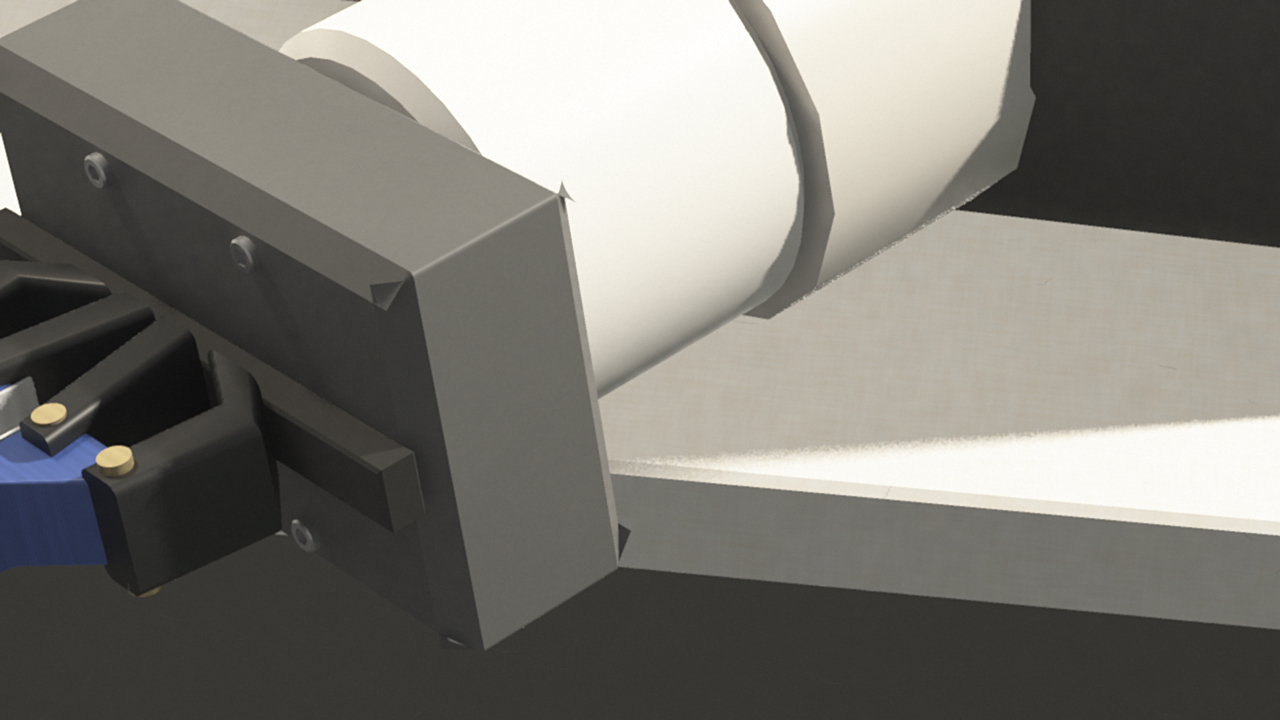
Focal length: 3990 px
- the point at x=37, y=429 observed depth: 20 in
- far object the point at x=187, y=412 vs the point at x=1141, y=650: The point at x=1141, y=650
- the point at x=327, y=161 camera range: 20 in
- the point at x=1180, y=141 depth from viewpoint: 23 in
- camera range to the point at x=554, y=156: 21 in
